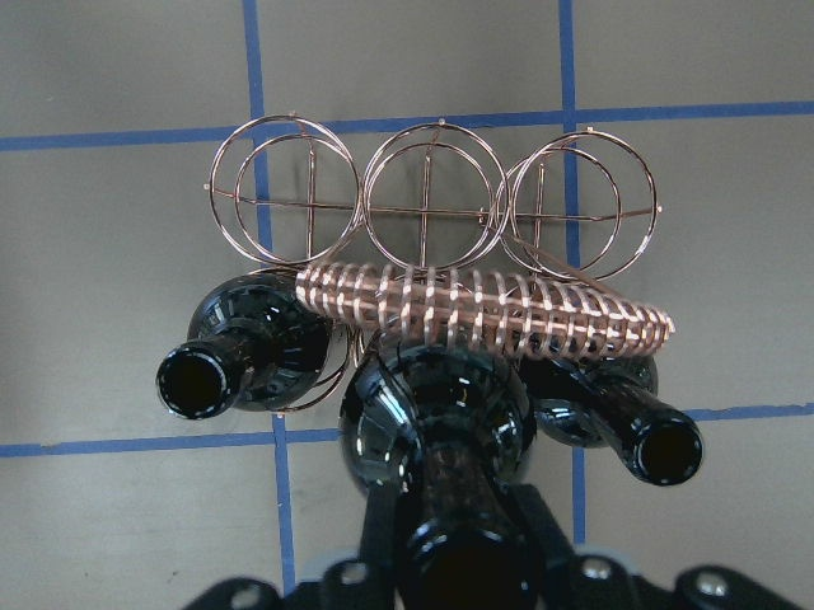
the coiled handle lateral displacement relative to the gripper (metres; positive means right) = 0.01
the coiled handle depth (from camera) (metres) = 0.14
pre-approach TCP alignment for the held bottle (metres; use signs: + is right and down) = (0.00, -0.02)
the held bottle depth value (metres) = 0.18
